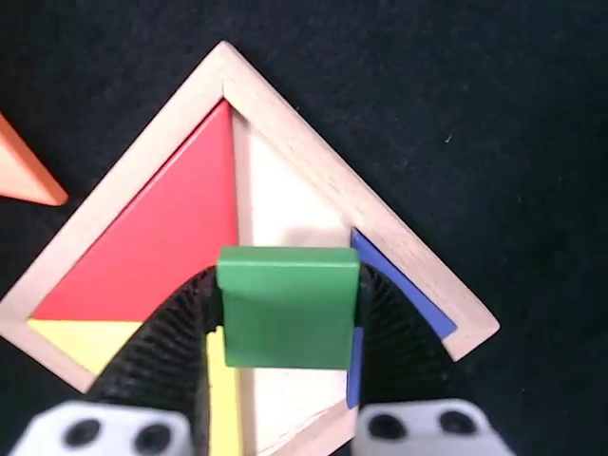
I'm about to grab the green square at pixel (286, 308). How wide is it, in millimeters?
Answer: 37 millimeters or so.
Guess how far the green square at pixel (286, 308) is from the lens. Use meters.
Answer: About 0.119 meters.
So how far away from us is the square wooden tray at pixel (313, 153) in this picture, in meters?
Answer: The depth is 0.128 meters.
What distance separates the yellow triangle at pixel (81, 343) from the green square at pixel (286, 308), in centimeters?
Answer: Estimated: 7.8 centimeters.
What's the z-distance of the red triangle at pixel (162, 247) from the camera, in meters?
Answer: About 0.132 meters.
